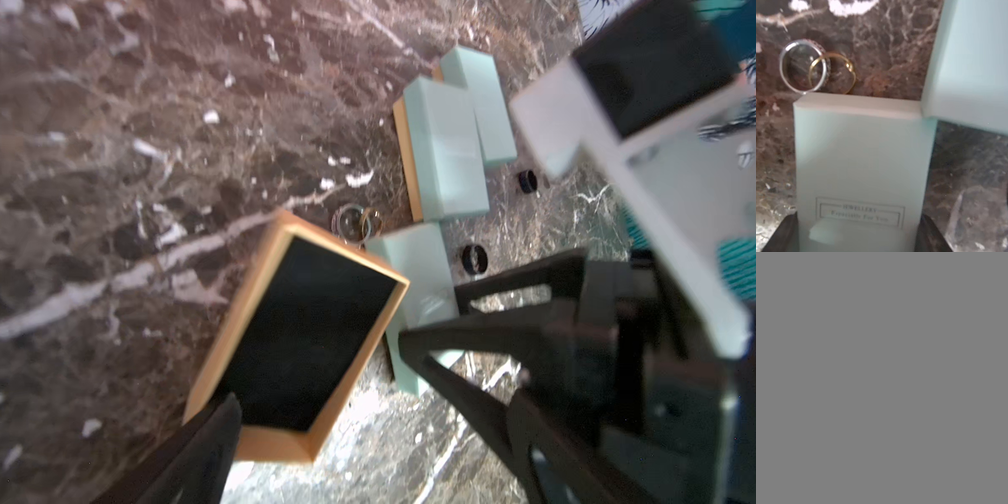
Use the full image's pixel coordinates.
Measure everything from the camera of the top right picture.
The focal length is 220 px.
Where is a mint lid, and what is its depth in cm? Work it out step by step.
Position in the image: (863, 155)
Endpoints: (796, 187), (923, 198)
Apparent span = √((923 − 796)² + (198 − 187)²) = 127 px
Real span ≈ 4.9 cm
Distance = focal length × real span / apparent span = 220 × 4.9 / 127 = 8.5 cm
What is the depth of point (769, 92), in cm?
10.6
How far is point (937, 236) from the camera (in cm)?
8.0
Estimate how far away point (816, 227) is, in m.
0.089
